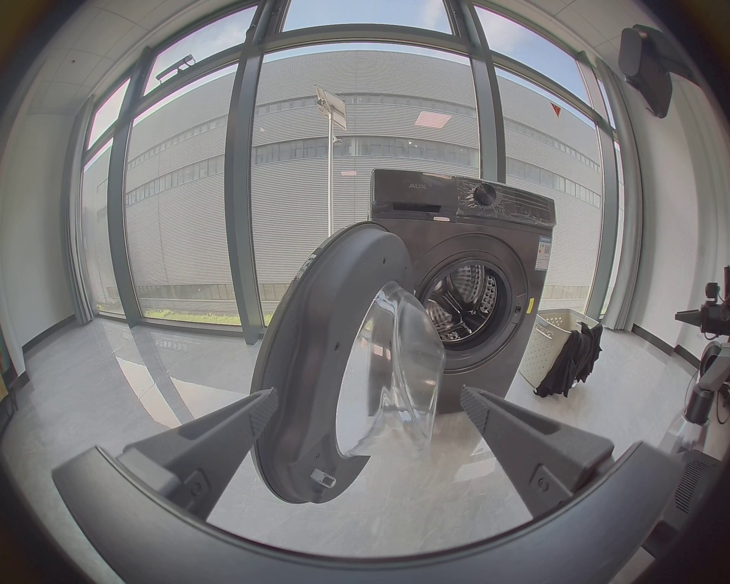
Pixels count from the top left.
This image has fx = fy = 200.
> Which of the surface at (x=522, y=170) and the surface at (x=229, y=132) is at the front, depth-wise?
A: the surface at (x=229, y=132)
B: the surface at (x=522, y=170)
A
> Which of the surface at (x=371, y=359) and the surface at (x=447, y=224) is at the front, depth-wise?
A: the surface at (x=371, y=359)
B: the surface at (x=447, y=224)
A
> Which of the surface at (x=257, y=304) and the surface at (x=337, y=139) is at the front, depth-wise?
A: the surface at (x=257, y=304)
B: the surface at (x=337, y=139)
B
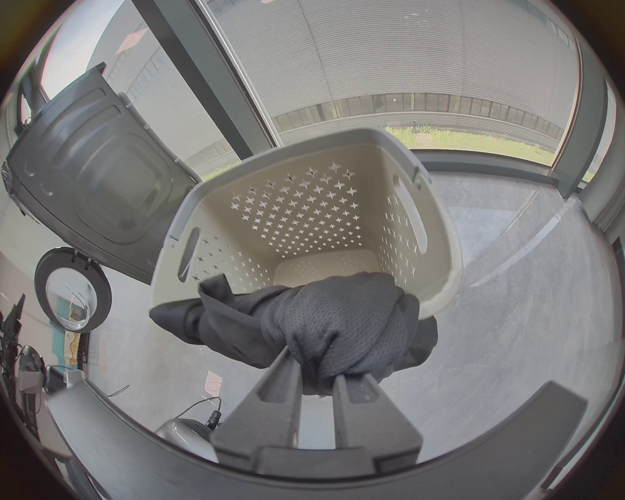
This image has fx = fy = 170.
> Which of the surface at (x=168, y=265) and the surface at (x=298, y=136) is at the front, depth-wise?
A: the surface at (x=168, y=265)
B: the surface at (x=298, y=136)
A
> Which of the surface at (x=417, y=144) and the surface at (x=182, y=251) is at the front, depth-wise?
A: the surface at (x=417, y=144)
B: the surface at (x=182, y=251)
B
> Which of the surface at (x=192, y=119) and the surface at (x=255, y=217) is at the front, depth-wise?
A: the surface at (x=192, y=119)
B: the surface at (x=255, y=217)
B
